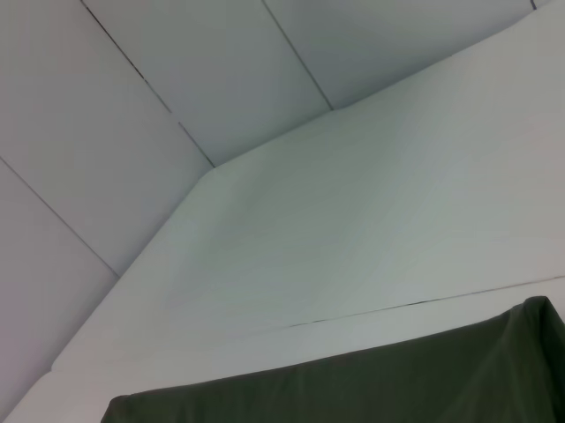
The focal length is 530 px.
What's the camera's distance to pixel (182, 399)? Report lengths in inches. 22.4 inches
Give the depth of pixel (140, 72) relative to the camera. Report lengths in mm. 1243 millimetres
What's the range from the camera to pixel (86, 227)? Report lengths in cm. 105.8 centimetres
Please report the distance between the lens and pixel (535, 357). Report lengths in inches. 13.7 inches
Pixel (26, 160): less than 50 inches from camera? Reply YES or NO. YES
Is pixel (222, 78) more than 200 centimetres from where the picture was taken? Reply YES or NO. NO
